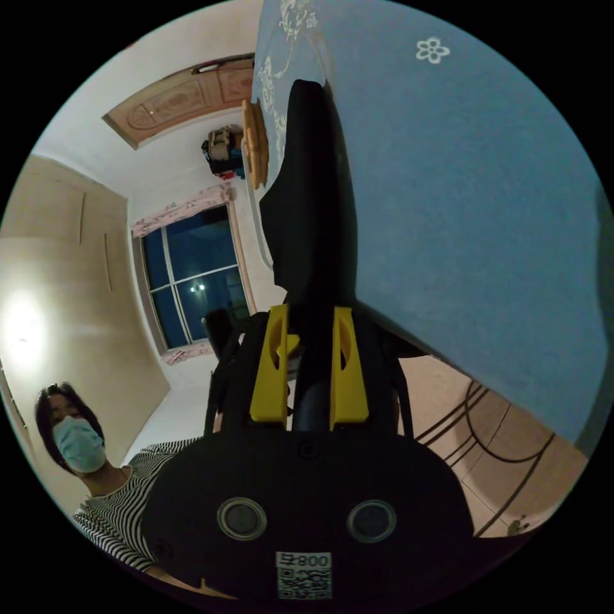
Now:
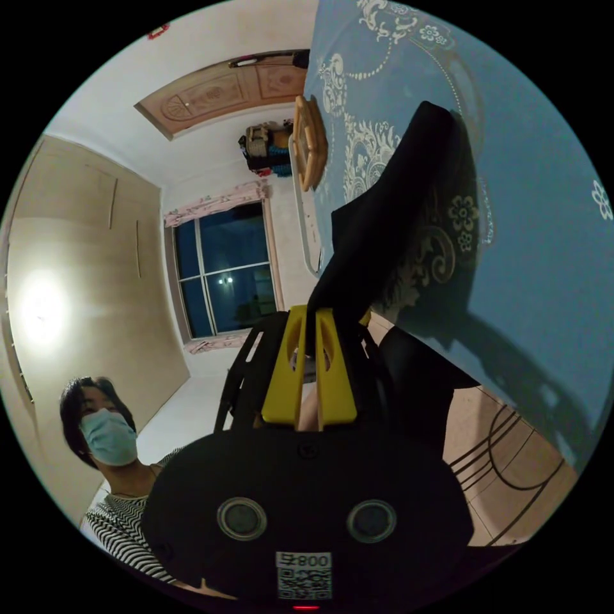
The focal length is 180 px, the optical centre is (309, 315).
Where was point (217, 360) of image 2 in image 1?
[195, 369]
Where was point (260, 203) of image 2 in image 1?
[225, 206]
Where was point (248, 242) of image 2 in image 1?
[217, 247]
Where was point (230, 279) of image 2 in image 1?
[202, 286]
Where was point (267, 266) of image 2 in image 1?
[235, 269]
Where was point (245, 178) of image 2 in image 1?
[209, 182]
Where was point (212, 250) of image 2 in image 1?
[182, 258]
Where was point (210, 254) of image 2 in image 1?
[179, 262]
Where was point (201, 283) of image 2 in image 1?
[172, 291]
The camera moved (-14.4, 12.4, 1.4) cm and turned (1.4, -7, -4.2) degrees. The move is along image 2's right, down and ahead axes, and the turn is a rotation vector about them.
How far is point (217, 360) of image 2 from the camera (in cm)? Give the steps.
Same point in image 1: (195, 369)
Lens distortion: too large to triangulate
Depth ≈ 476.2 cm
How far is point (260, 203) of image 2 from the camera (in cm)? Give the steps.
Same point in image 1: (225, 206)
Lens distortion: too large to triangulate
Depth ≈ 407.8 cm
